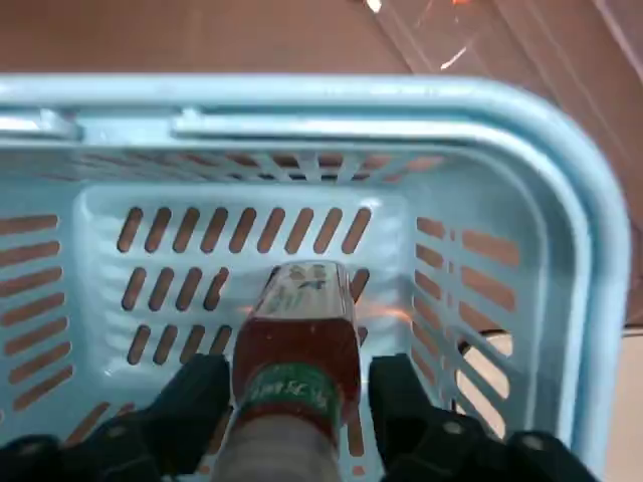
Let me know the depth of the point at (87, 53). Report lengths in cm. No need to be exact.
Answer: 28
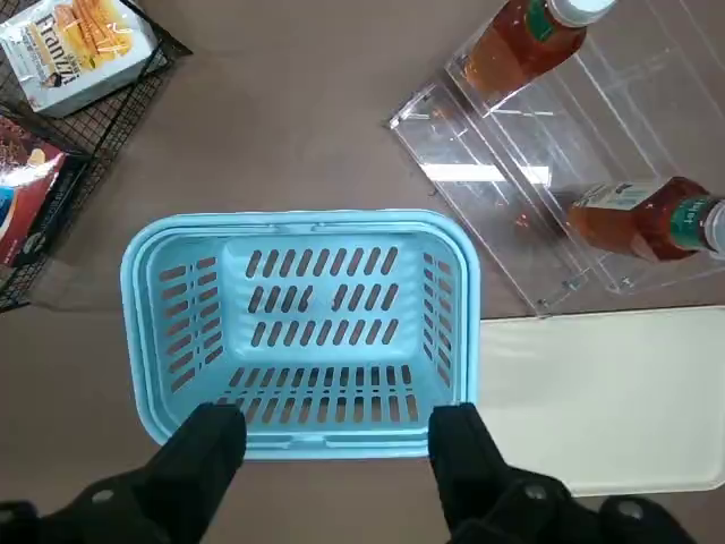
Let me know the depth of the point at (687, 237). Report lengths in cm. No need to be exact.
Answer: 32
